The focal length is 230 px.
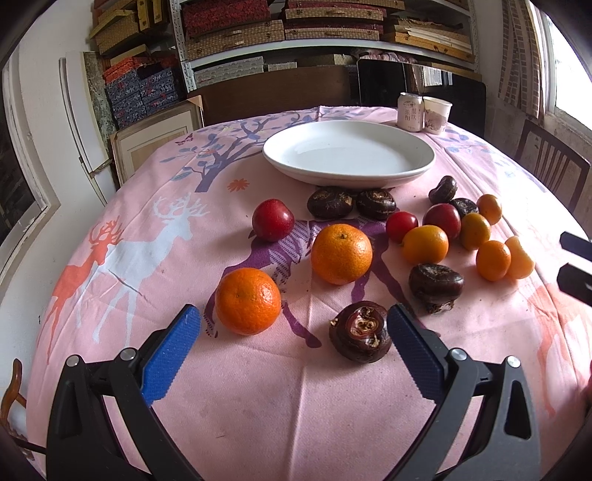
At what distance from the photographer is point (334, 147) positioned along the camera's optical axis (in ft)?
1.169

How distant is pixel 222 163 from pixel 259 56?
1.046m

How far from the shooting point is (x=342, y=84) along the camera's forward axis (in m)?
0.994

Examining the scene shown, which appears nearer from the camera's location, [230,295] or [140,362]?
[140,362]

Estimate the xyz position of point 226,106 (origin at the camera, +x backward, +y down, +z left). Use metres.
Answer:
(-1.050, -0.755, 0.363)

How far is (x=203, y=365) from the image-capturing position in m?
0.134

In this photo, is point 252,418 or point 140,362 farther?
point 252,418

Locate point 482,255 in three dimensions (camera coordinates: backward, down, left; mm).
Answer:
(-146, 11, -164)

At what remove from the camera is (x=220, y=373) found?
0.130 m

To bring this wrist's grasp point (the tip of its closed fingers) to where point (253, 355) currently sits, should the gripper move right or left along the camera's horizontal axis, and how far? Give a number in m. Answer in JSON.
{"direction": "left", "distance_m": 0.027}

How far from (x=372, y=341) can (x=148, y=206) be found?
1.116ft

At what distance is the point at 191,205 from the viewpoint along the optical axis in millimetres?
288

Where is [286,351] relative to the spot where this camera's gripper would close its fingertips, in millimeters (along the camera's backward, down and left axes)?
(-9, 37, 4)

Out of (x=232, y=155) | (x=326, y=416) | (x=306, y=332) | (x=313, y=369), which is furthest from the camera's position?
(x=232, y=155)

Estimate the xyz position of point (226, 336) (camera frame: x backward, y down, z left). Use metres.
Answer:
(-0.152, 0.068, 0.049)

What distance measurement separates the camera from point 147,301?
0.178 m

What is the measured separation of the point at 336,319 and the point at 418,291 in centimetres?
6.1

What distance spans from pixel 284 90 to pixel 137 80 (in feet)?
3.128

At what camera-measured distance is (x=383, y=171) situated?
282 mm

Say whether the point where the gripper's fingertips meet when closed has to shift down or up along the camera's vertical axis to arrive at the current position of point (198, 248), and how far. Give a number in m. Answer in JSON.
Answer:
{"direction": "up", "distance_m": 0.029}

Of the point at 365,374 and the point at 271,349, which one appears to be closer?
the point at 365,374

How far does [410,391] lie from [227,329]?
0.440 ft

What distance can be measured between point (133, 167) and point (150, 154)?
0.486ft

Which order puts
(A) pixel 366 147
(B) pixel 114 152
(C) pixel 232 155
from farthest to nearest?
(B) pixel 114 152, (C) pixel 232 155, (A) pixel 366 147

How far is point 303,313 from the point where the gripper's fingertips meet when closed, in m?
0.034

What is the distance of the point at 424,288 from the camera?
13.1cm

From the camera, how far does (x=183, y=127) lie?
1.031 m
